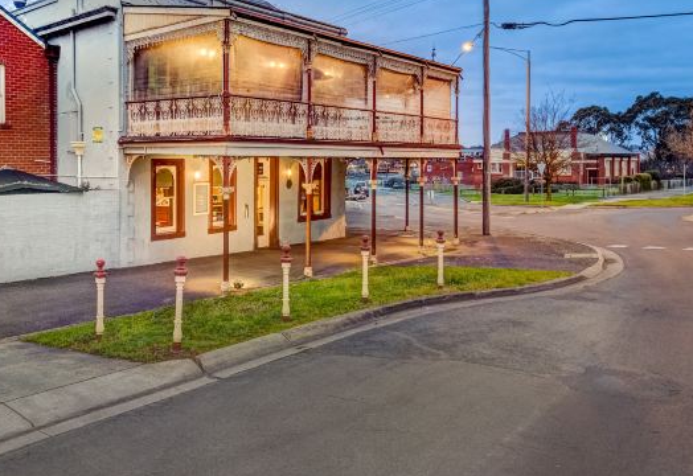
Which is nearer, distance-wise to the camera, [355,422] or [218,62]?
[355,422]

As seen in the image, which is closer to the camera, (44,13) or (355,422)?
(355,422)

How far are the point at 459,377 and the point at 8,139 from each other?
13911mm

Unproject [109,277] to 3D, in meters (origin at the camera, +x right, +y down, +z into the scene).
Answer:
(-5.67, 0.94, 14.81)

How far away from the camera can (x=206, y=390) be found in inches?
300

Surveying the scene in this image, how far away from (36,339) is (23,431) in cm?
330

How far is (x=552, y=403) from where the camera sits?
767cm

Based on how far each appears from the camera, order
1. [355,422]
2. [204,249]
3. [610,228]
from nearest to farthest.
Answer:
[355,422]
[204,249]
[610,228]

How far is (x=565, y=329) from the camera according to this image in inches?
442

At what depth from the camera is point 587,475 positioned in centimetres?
595

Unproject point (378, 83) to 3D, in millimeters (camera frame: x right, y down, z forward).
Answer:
(1151, -5784, 23996)

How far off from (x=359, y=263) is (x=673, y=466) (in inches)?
479

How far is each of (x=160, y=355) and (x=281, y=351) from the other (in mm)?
1774

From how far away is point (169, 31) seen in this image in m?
15.0

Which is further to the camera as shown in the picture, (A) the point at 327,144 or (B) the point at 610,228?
(B) the point at 610,228

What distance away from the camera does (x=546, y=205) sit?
42.7 meters

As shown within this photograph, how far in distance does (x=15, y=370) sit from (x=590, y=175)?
251 feet

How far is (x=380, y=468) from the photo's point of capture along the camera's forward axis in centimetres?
581

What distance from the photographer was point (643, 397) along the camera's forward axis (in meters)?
8.03

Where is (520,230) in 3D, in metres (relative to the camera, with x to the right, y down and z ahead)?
(6.84, -0.43, 27.69)

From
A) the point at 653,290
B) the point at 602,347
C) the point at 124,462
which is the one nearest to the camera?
the point at 124,462

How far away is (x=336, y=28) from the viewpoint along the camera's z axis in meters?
24.4

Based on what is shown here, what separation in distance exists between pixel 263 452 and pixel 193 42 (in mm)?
13717
